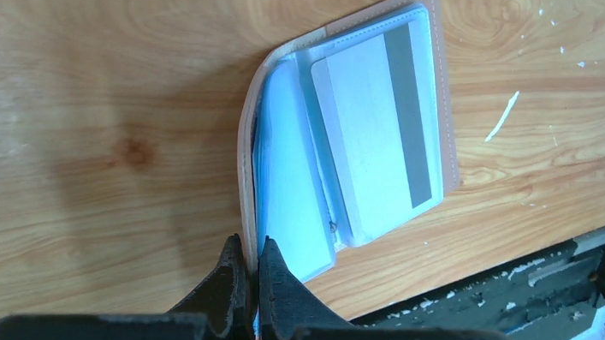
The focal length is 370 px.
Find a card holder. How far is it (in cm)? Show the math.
Location: (347, 144)
Endpoints: (330, 25), (354, 246)
Span in pixels = √((354 - 330)² + (246 - 25)²) = 222 px
True span ≈ 9.6 cm
Distance = focal length · true span / span in pixels = 370 · 9.6 / 222 = 16.0 cm
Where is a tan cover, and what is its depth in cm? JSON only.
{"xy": [249, 118], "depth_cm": 13.6}
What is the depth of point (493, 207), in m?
0.242
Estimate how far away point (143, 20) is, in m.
0.122
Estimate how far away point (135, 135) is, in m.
0.133
